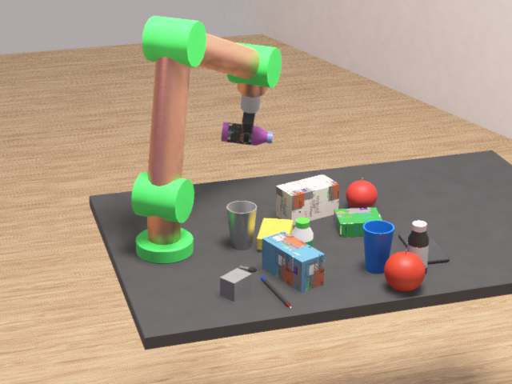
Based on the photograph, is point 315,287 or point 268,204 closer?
point 315,287

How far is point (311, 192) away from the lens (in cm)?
255.6

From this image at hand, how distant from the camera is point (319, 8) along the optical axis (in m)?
6.43

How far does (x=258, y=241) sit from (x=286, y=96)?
3.54 m

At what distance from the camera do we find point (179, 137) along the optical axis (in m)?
2.33

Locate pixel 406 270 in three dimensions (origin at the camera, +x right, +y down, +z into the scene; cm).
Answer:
(30.5, 15.8, 223.6)

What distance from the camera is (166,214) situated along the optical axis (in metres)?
2.35

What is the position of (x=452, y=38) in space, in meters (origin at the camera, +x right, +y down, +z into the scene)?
(0.986, -0.773, 5.542)

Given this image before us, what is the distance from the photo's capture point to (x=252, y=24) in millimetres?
7088

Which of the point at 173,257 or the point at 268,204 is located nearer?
the point at 173,257

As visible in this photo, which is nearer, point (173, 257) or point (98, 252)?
point (173, 257)

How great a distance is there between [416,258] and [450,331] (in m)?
1.53

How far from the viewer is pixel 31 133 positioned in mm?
5394

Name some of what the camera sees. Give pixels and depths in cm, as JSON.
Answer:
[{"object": "bottle", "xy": [419, 242], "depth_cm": 230.8}, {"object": "pen", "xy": [276, 292], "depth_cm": 225.6}]

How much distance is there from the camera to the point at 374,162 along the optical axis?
507.7 cm

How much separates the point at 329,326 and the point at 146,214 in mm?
1511

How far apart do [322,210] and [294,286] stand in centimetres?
35.4

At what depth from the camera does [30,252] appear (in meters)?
4.23
